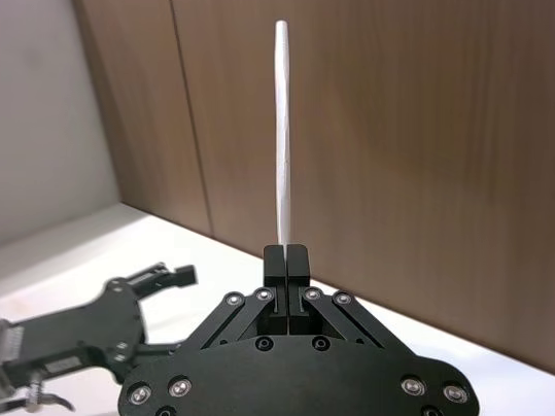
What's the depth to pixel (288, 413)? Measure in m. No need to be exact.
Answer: 0.10 metres.
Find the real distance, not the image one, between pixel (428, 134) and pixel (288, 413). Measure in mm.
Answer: 338 millimetres.
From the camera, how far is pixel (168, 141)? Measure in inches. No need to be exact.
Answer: 29 inches.
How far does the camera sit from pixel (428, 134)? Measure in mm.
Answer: 384 millimetres.
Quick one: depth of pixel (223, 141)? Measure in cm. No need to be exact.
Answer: 61 centimetres.
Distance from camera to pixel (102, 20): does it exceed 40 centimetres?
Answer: Yes.
